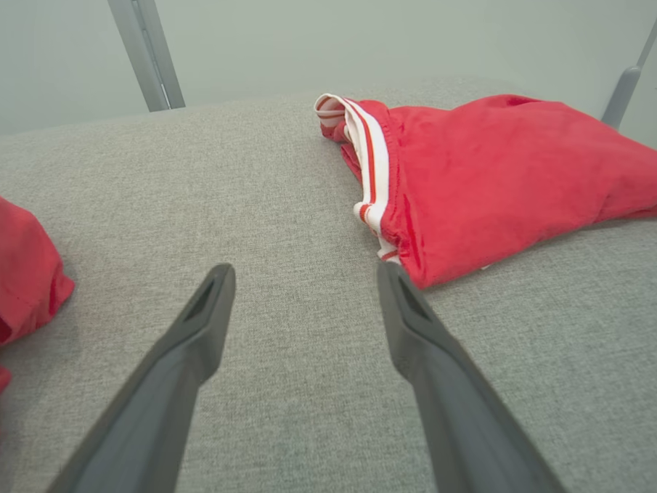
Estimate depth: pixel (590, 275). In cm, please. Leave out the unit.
20.0
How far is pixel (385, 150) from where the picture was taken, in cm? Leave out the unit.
22.5
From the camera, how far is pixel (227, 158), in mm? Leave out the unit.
284
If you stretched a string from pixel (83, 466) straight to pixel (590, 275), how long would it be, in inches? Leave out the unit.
9.1
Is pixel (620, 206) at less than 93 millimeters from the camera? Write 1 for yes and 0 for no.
0
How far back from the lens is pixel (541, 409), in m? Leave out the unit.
0.153
